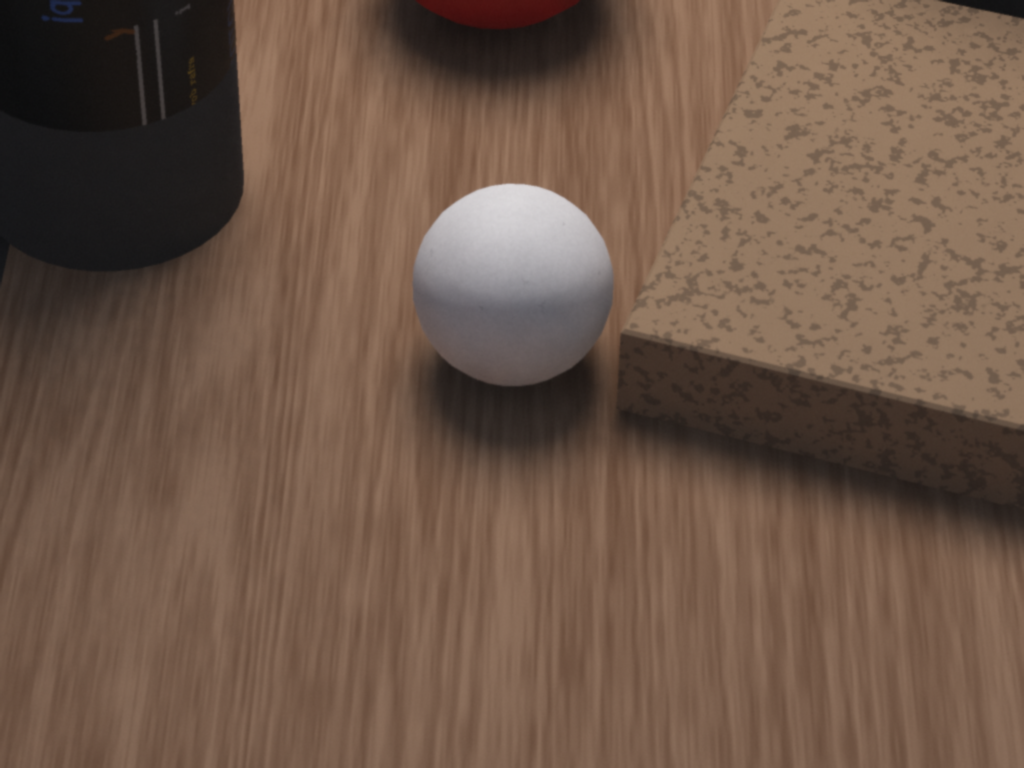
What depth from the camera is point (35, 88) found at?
0.643 m

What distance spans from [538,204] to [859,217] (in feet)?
0.247

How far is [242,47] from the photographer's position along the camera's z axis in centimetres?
73.6

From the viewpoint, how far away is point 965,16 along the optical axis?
710mm

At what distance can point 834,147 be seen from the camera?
0.674 m

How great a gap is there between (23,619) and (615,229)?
171 mm

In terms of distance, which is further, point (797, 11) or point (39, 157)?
point (797, 11)

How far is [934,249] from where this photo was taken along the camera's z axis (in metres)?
0.650

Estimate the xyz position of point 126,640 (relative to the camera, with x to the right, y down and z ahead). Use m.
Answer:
(-0.076, 0.051, 0.597)

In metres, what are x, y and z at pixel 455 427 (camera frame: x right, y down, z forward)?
(-0.012, 0.009, 0.642)

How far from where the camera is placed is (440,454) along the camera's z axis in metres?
0.636

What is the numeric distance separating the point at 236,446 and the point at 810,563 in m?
0.123

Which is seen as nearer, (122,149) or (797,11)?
(122,149)

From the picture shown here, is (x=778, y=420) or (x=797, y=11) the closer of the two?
(x=778, y=420)

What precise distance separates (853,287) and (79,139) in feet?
0.553

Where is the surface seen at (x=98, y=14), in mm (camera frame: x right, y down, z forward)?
(-86, -77, 627)

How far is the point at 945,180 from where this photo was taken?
667mm

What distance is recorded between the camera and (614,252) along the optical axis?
683 millimetres

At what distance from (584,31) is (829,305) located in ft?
0.450

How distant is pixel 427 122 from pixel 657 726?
0.191 meters

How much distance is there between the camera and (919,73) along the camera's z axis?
694mm
